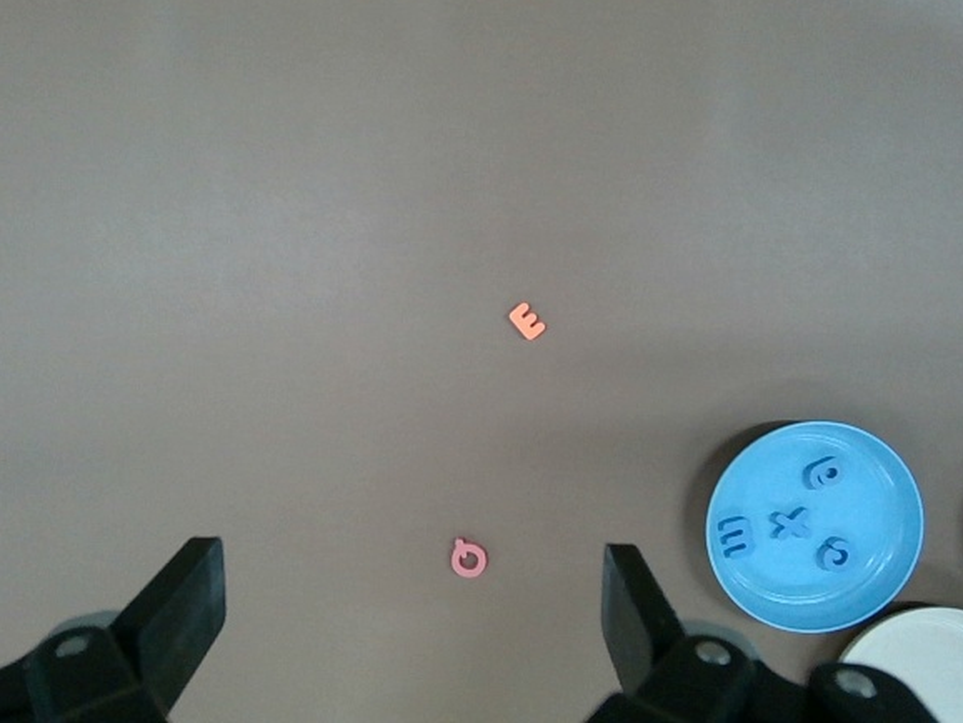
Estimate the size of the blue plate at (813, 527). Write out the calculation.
Actual size ≈ 19.4 cm
Edge pixels: (707, 527), (923, 527)
Size in pixels = 923 - 707 = 216 px
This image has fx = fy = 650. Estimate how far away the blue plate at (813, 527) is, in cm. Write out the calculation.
Distance from the camera = focal length · actual size / size in pixels = 650 · 19.4 / 216 = 58.4 cm
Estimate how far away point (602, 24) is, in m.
0.58
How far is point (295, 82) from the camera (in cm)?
59.0
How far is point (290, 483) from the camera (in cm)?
61.4
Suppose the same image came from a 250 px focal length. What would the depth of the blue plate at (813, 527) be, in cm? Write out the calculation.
Distance from the camera = focal length · actual size / size in pixels = 250 · 19.4 / 216 = 22.5 cm
